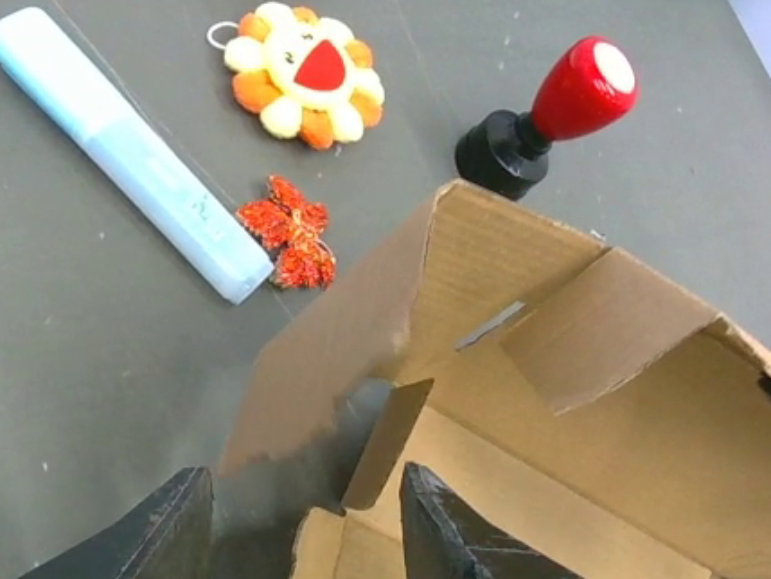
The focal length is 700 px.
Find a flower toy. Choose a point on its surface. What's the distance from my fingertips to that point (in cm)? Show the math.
Where the fingertips would meet: pixel (303, 483), depth ≈ 14.9 cm
Flower toy: pixel (308, 78), depth ≈ 27.6 cm
Ahead = object depth - fingertip depth = 27.6 - 14.9 = 12.7 cm
Right of the fingertips ≈ 0.3 cm
Down from the fingertips ≈ -14.4 cm
Distance = √(ahead² + right² + down²) = √(12.7² + 0.3² + (-14.4)²) = 19.2 cm
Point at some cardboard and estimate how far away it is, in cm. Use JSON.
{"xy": [583, 400], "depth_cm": 15.9}
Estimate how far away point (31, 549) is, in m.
0.193
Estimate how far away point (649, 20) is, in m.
0.489
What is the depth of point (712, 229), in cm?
43.7
